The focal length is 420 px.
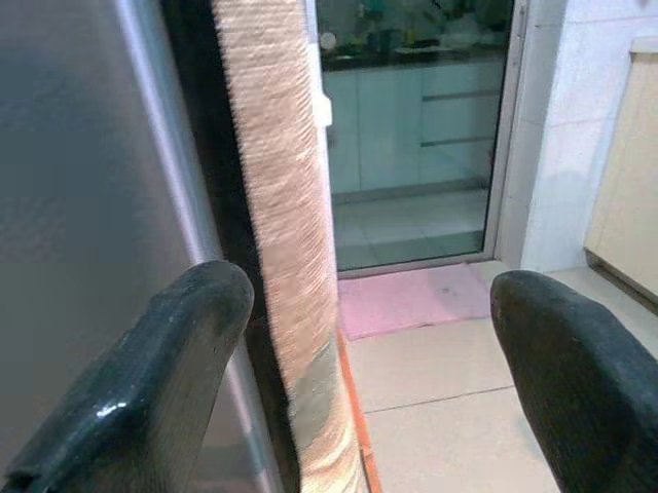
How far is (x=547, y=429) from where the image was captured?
7.6 cm

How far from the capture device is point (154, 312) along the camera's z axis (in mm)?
71

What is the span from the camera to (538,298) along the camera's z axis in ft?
0.27

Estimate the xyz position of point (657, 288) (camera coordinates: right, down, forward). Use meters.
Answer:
(0.930, 0.116, 1.169)

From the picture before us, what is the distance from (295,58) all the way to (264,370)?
0.334 feet

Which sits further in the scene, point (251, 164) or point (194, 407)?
point (251, 164)

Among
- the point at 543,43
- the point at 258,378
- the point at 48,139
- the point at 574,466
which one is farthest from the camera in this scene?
the point at 543,43

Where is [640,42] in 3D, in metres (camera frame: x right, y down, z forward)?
(0.840, -0.553, 1.116)

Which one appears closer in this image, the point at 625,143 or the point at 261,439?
the point at 261,439

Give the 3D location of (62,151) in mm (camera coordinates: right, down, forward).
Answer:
(-66, -24, 102)

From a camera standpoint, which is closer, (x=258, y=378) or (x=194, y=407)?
(x=194, y=407)

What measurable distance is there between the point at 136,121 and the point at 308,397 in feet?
0.38

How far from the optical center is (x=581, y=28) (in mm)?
1094

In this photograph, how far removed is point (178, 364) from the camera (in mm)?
64

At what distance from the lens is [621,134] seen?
1209mm

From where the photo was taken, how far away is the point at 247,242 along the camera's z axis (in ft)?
0.41

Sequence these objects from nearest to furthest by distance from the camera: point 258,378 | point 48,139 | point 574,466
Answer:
point 574,466, point 48,139, point 258,378

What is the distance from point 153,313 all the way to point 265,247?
0.06 metres

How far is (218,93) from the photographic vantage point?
105mm

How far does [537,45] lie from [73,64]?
1.38 m

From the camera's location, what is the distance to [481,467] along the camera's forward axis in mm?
891
